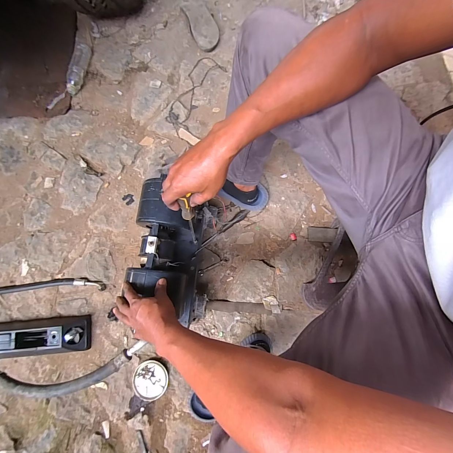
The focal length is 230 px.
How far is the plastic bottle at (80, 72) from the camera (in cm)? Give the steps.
Edges: (85, 44), (69, 94)
True size ≈ 20.2 cm
Apparent size = √((85 - 69)² + (94 - 44)²) = 52 px
Distance = focal length × true size / apparent size = 230 × 20.2 / 52 = 89.3 cm
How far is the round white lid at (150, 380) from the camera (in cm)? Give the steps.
Edges: (150, 359), (150, 402)
True size ≈ 13.0 cm
Apparent size = 402 - 359 = 43 px
Distance = focal length × true size / apparent size = 230 × 13.0 / 43 = 69.5 cm
